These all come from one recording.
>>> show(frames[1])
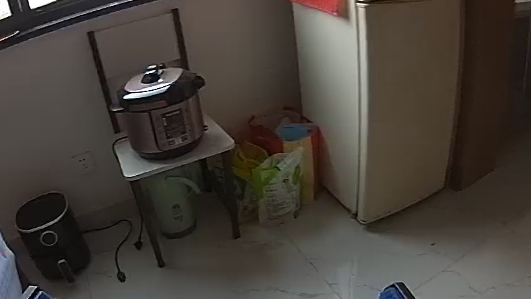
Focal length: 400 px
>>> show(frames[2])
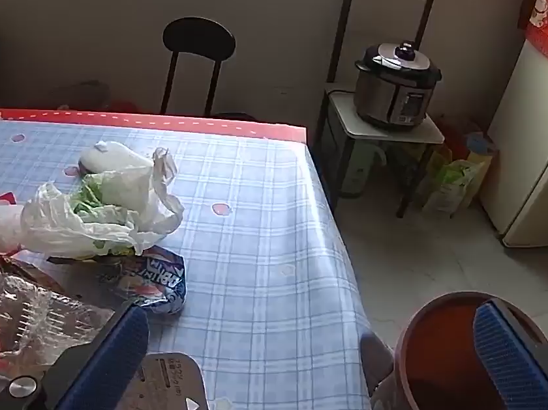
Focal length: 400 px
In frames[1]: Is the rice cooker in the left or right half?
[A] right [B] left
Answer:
B
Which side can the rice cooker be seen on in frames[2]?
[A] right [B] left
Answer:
A
